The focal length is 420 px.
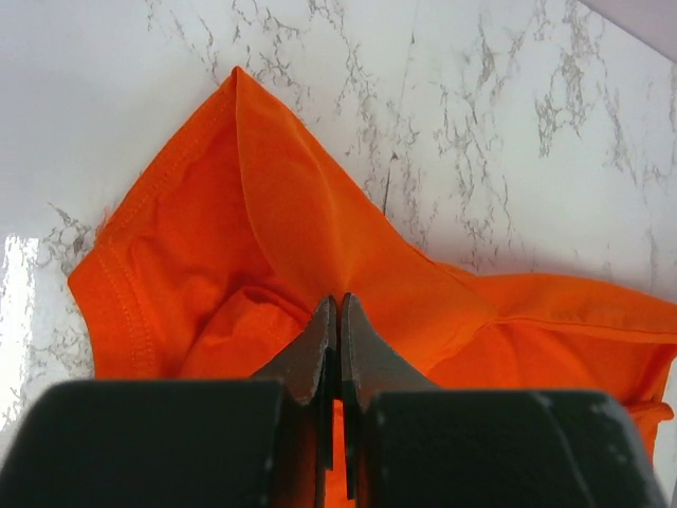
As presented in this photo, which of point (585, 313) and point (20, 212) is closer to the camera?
point (20, 212)

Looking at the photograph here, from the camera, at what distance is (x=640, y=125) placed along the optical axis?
1.358ft

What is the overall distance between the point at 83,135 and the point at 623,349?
524mm

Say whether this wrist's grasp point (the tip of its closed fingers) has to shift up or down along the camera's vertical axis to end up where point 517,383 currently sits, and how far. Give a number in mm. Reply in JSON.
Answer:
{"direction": "down", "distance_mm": 100}

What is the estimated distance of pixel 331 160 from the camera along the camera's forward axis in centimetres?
23.4

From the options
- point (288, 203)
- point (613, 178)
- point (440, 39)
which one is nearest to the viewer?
point (288, 203)

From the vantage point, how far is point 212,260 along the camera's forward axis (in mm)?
246

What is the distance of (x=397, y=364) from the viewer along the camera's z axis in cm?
8.6

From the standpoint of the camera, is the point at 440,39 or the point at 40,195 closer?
the point at 40,195

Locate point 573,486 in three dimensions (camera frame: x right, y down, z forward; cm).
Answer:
(1.6, 1.6, 2.9)

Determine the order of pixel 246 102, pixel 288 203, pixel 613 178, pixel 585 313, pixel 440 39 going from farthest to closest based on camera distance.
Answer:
pixel 613 178, pixel 585 313, pixel 440 39, pixel 246 102, pixel 288 203

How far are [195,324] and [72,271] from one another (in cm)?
7.0

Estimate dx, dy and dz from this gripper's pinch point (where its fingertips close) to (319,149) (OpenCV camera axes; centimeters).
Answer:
(-1.2, -7.9, 8.6)

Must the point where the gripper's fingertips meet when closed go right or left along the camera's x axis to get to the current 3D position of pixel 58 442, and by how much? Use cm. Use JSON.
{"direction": "left", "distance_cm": 2.0}

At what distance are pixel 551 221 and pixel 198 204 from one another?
30.5cm

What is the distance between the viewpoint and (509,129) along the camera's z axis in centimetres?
34.0

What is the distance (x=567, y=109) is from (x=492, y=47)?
100 millimetres

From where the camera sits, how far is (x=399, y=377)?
0.079 m

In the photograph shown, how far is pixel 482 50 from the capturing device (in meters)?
0.319

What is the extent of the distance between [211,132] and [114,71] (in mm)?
56

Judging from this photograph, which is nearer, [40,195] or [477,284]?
[40,195]

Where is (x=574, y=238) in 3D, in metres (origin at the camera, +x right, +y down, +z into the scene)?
(0.219, -0.016, 0.392)

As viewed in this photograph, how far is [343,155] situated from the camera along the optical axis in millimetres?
279

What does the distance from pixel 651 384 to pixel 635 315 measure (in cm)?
11.9

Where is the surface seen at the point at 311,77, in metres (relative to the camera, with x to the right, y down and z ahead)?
(-0.021, -0.113, 0.264)

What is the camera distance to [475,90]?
0.320 meters

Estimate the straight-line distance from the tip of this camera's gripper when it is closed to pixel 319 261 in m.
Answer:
0.039
